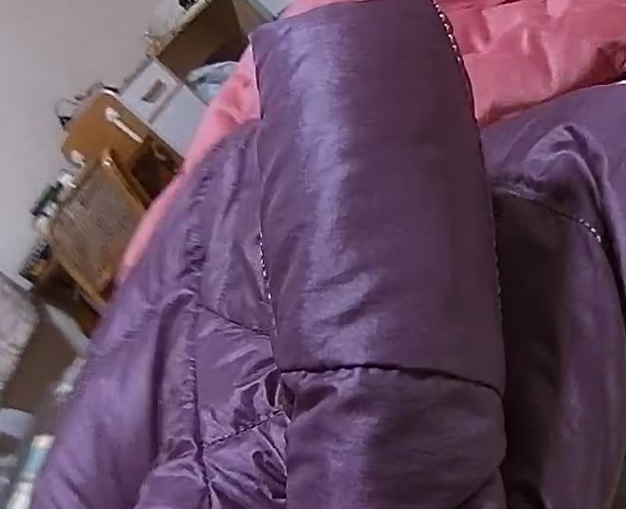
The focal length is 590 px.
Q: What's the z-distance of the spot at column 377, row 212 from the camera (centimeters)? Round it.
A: 8 cm
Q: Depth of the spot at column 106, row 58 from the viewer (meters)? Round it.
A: 2.53 m
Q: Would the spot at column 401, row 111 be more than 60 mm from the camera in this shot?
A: yes
